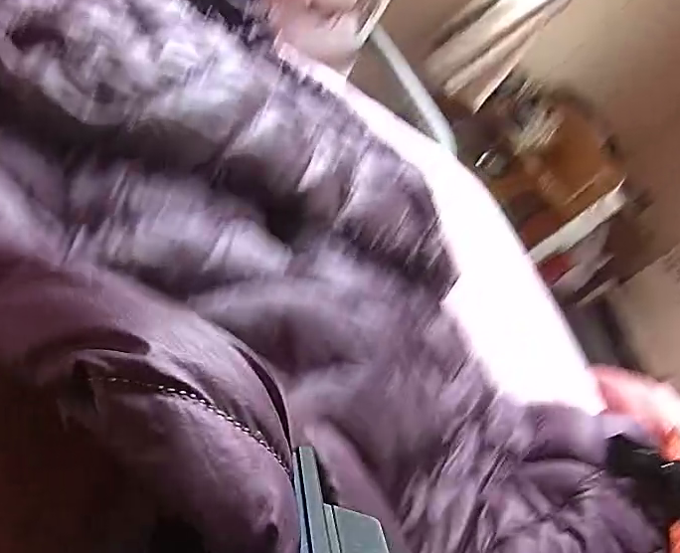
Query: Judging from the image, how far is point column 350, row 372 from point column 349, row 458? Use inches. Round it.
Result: 2 inches.
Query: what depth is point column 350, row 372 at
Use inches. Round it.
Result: 12 inches.
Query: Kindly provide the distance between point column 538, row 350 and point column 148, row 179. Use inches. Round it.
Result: 23 inches.
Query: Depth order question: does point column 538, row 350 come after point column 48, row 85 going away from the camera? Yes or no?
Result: Yes.
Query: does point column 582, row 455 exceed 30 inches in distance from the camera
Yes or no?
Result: No.
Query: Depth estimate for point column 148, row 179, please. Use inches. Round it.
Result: 11 inches.
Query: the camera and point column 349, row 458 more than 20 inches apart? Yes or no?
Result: No.
